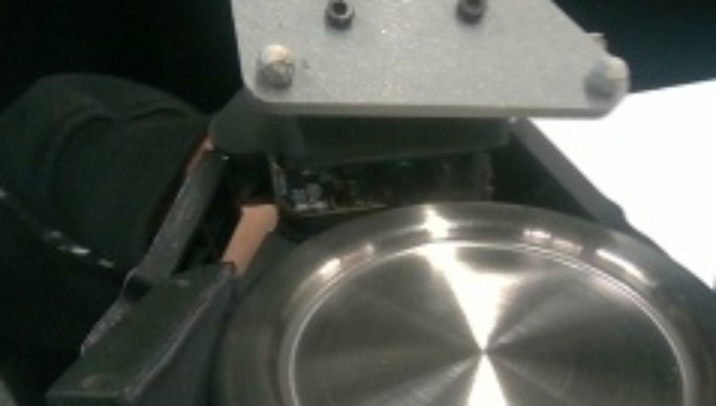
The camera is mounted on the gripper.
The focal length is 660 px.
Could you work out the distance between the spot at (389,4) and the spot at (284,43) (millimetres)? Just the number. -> 17
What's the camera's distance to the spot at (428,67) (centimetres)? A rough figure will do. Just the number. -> 10
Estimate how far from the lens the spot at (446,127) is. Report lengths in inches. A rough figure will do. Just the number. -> 5
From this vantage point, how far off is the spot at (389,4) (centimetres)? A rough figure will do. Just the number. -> 10
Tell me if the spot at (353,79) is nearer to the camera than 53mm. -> no
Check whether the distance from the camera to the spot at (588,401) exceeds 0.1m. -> no
